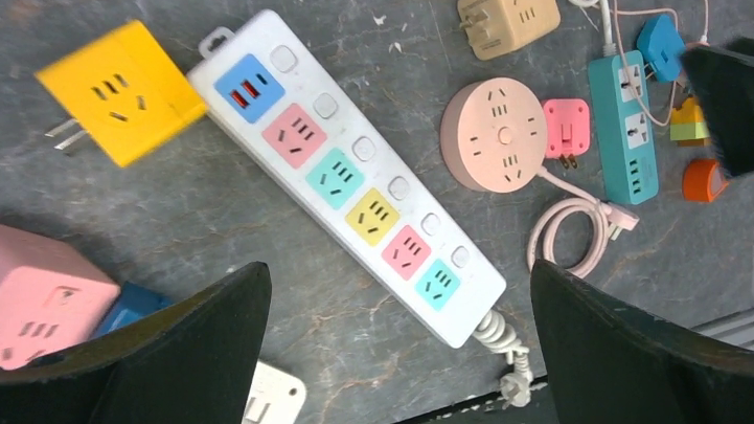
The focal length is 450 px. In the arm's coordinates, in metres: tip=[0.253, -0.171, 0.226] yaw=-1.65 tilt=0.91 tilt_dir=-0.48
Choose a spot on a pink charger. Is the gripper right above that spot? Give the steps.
Pink charger: pixel (36, 295)
Spot straight below the gripper: (272, 224)
Offset right in the image ≈ -0.130 m
Offset up in the image ≈ -0.023 m
Image right, in the arm's axes = (cos(yaw), sin(yaw)) = (cos(-1.65), sin(-1.65)) = (-0.079, -0.997)
Image up, in the arm's axes = (-sin(yaw), cos(yaw)) = (0.997, -0.079)
Move = offset right × image right + offset up × image up = -0.130 × (-0.079, -0.997) + (-0.023) × (0.997, -0.079) = (-0.013, 0.131) m
Goal = tip + move = (0.253, -0.171) + (-0.013, 0.131) = (0.240, -0.040) m
Length of the move = √((-0.013)² + 0.131²) = 0.132 m
Lined up (within 0.02 m)? 0.132 ≥ 0.02, so no
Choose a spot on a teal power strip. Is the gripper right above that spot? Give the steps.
Teal power strip: pixel (623, 131)
Spot straight below the gripper: (272, 224)
Offset right in the image ≈ 0.350 m
Offset up in the image ≈ 0.082 m
Image right, in the arm's axes = (cos(yaw), sin(yaw)) = (cos(-1.65), sin(-1.65)) = (-0.079, -0.997)
Image up, in the arm's axes = (-sin(yaw), cos(yaw)) = (0.997, -0.079)
Move = offset right × image right + offset up × image up = 0.350 × (-0.079, -0.997) + 0.082 × (0.997, -0.079) = (0.054, -0.355) m
Goal = tip + move = (0.253, -0.171) + (0.054, -0.355) = (0.307, -0.526) m
Length of the move = √(0.054² + (-0.355)²) = 0.359 m
Lined up (within 0.02 m)? 0.359 ≥ 0.02, so no
